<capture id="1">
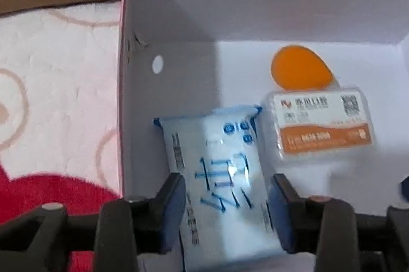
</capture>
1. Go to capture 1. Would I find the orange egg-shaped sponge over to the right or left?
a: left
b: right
b: right
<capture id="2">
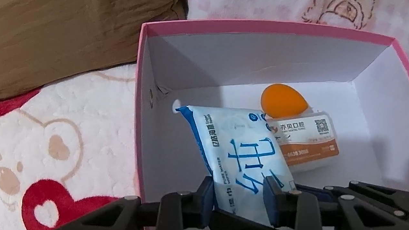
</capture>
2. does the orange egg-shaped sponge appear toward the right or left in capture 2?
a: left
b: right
b: right
